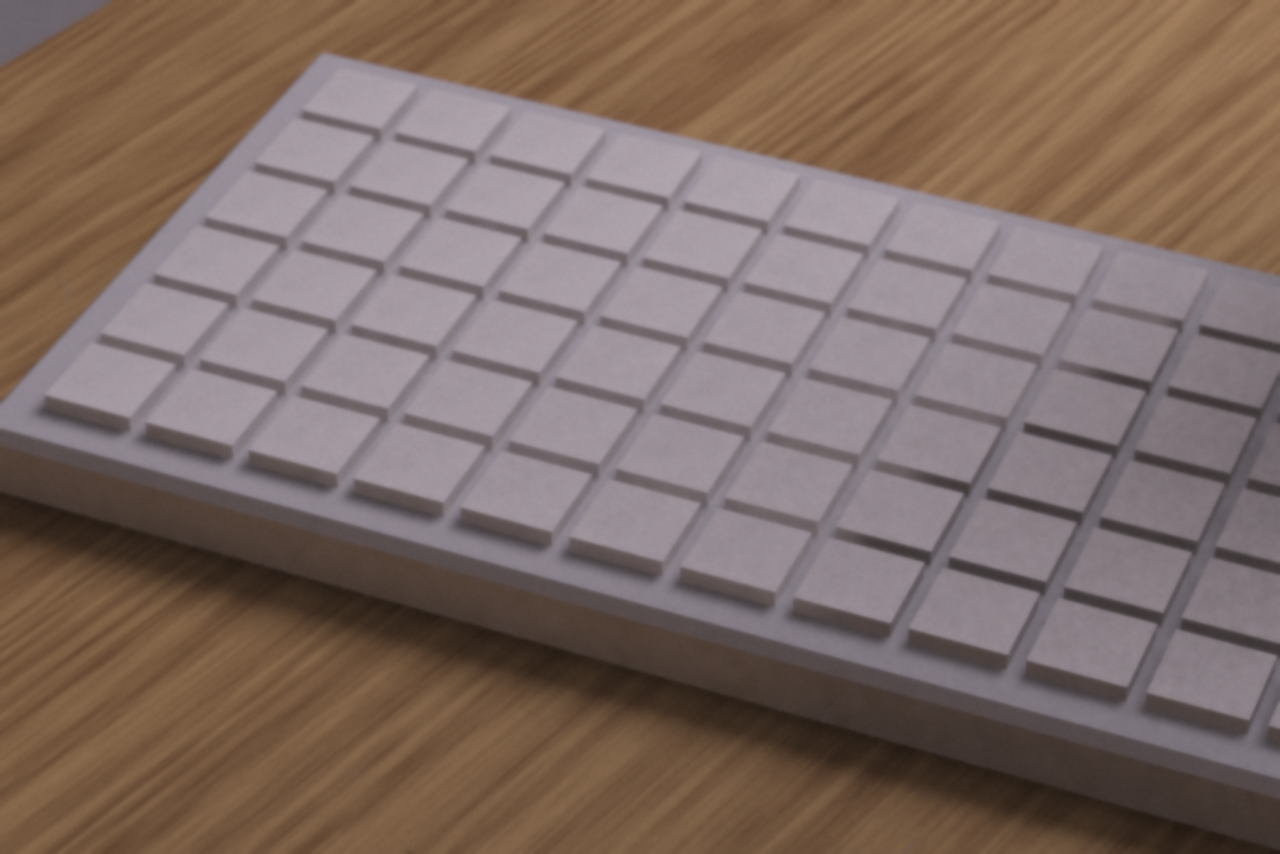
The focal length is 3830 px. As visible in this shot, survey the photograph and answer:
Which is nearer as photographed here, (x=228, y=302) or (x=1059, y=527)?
(x=1059, y=527)

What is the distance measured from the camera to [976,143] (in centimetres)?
72.9

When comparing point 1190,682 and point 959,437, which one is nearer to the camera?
point 1190,682

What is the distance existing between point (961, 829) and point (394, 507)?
107 mm

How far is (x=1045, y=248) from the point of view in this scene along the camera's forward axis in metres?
0.67

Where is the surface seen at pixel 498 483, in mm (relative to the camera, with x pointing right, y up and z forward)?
(-23, -9, 618)

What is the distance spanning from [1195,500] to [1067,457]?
0.02 meters

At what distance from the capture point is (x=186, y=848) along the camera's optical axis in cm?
57.5

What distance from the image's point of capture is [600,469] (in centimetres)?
62.4

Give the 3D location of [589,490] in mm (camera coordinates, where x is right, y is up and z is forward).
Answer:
(-8, -10, 621)

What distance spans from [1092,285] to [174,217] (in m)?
0.16

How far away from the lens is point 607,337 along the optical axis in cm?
65.0

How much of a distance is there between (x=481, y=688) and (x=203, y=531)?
5.7cm

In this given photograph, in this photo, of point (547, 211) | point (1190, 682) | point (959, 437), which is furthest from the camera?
point (547, 211)

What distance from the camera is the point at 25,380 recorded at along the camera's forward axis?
2.114ft

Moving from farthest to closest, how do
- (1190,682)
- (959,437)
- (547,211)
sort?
1. (547,211)
2. (959,437)
3. (1190,682)

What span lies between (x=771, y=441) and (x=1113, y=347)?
63 mm

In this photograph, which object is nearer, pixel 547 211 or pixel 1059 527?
pixel 1059 527

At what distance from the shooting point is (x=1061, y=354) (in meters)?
0.65

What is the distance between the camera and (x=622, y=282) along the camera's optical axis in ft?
2.19

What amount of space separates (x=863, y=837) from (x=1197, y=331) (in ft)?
0.42

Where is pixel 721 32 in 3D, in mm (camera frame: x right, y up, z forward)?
(16, 78, 761)

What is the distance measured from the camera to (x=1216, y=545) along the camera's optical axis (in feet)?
1.99
